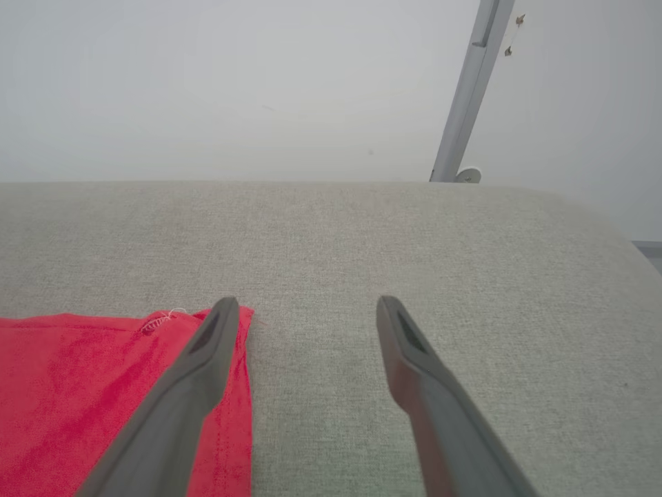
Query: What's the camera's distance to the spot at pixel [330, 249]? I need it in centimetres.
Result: 28.1 centimetres
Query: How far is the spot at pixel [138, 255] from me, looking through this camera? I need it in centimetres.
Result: 26.2 centimetres
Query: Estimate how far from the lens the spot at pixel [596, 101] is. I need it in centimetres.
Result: 57.9 centimetres
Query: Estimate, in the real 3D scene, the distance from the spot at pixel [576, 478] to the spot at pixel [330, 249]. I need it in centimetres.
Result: 19.9 centimetres
